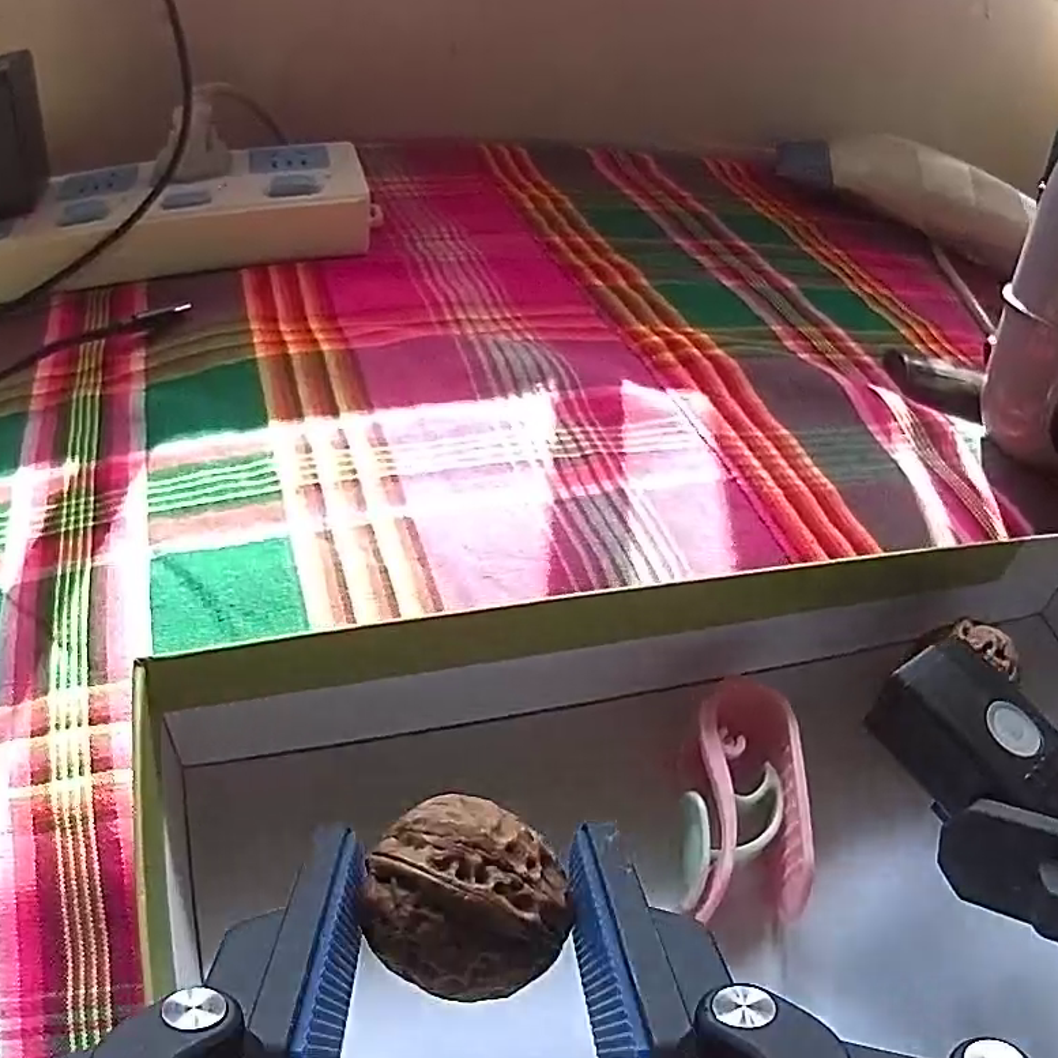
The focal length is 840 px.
If the true camera distance of the walnut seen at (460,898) were mistakenly recorded as the distance of the pink clip, would the recorded value for the pink clip be too high or too low? too low
The pink clip should sit in the middle of the final image. Trimming is not allowed, only adding canvas: which side, right or left? right
Sliding the walnut toward the pink clip? Push it left or right, as the camera sees it? right
Suppose a depth sensor read the pink clip as exactly as far away as the walnut, and the reading for the walnut was accurate. Was the reading for the pink clip too high or too low? too low
In a coordinate system for this image where y increases upward, would the pink clip get a higher y value than the walnut? yes
In a top-to-bottom list of what's in the photo, would the walnut be placed after the pink clip? yes
